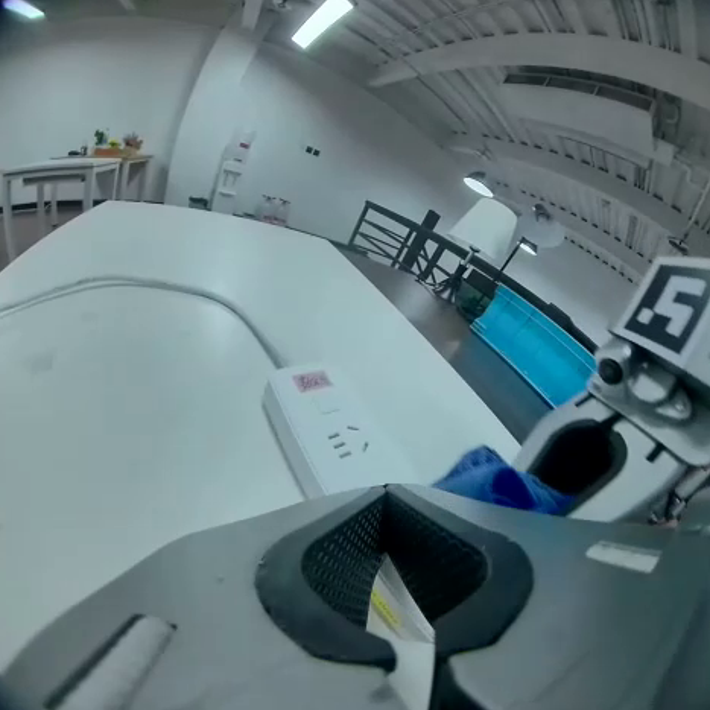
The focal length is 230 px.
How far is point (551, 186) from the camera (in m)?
2.550
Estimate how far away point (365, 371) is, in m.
0.234
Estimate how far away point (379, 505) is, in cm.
9.0
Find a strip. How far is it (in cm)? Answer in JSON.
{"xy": [326, 429], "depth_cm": 12.8}
